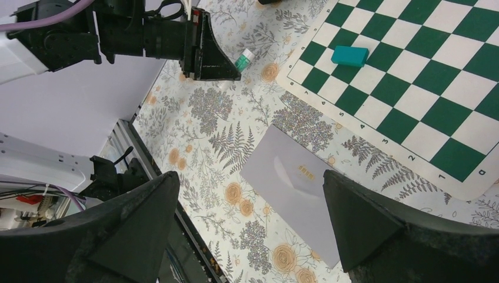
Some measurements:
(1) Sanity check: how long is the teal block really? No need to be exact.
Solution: ~5 centimeters
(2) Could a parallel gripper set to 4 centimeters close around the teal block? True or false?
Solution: true
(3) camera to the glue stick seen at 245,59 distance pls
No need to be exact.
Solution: ~44 centimeters
